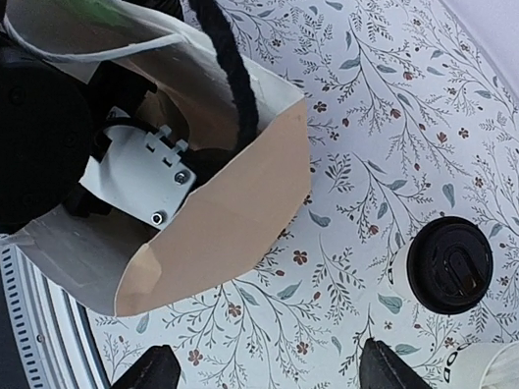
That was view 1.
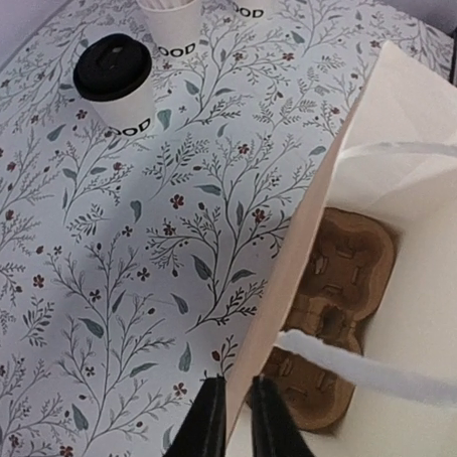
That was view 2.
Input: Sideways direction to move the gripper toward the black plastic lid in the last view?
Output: left
